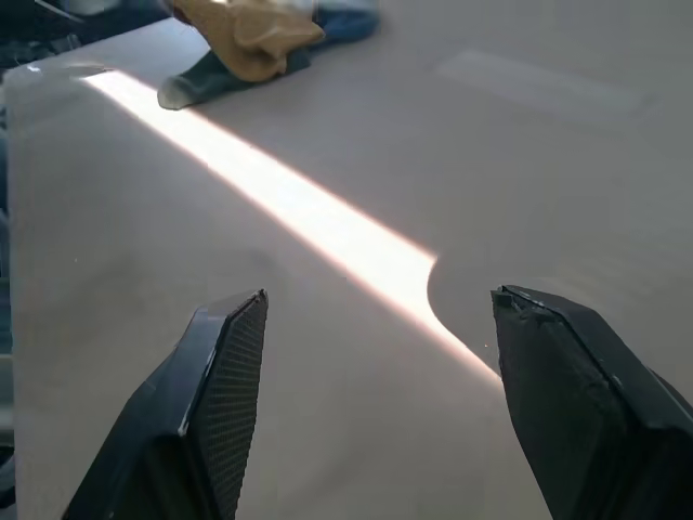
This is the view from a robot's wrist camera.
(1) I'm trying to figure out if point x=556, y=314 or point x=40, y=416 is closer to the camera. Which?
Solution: point x=556, y=314
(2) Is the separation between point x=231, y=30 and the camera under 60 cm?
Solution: yes
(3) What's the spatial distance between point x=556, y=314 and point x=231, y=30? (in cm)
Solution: 45.5 cm
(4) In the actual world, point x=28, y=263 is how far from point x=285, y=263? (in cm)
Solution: 17.9 cm
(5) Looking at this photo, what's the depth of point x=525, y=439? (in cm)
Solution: 8.1 cm
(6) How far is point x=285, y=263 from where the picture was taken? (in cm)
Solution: 22.6 cm
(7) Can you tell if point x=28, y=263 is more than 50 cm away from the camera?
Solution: no
